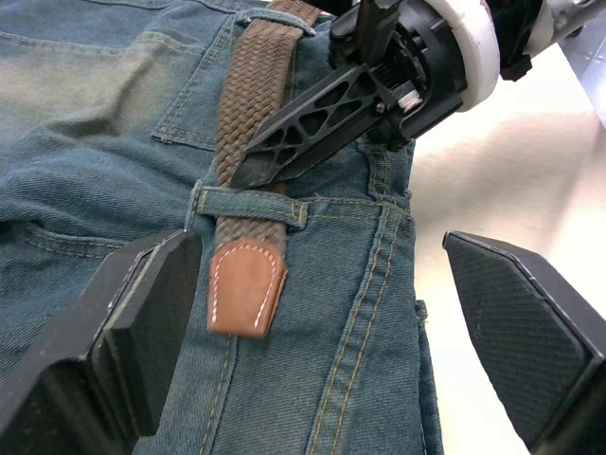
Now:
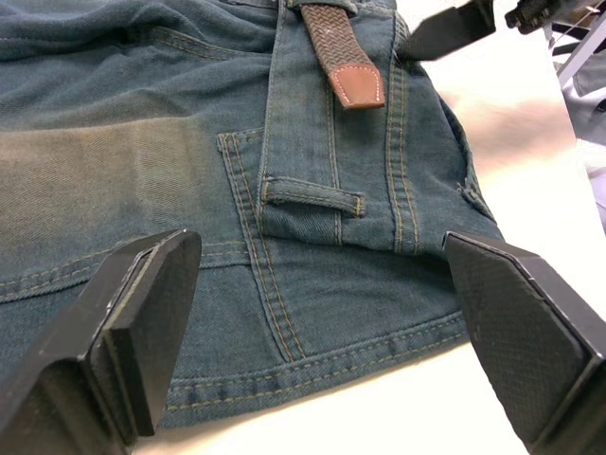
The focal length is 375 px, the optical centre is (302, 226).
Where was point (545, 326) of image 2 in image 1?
on the gripper
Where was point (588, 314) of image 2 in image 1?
on the gripper
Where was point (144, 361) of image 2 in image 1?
on the gripper
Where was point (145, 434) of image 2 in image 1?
on the gripper
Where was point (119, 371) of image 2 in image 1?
on the gripper
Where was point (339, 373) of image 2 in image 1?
out of view
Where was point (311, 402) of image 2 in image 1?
out of view
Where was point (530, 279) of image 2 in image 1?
on the gripper
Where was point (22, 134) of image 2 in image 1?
out of view
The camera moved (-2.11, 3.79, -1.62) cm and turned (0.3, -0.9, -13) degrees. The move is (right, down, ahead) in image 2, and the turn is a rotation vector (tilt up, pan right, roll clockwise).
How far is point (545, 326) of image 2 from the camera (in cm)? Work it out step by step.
In image 1: it moves with the camera, so can't triangulate
Estimated depth ≈ 6.3 cm
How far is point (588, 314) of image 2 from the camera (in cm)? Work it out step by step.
In image 1: it moves with the camera, so can't triangulate
Estimated depth ≈ 6.1 cm
